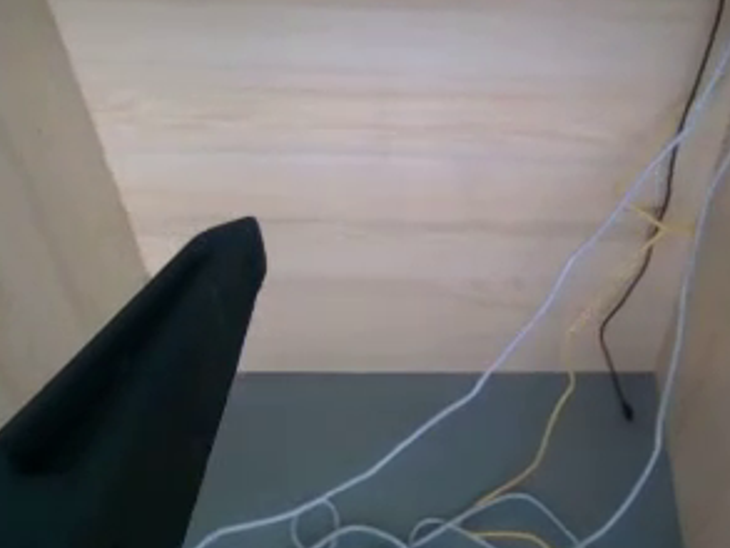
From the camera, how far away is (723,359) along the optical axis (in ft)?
2.92

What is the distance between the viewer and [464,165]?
0.97 meters

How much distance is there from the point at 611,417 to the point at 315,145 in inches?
22.85

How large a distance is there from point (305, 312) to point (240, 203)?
20.2 centimetres

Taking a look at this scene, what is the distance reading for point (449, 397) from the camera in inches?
47.74

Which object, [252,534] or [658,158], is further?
[252,534]

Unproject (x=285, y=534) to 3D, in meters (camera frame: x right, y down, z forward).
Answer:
(-0.101, 0.346, 1.119)

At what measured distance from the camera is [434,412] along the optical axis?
120.0 cm

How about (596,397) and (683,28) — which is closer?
(683,28)

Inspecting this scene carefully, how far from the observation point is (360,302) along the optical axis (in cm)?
116.4

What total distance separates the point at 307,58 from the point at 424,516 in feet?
2.00

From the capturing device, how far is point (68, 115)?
93.3cm

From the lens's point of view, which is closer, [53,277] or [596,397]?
[53,277]

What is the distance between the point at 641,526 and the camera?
3.510ft

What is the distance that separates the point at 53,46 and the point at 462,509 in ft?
2.41

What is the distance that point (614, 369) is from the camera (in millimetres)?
1202

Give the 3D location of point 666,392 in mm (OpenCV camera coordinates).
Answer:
(427, 172, 1116)
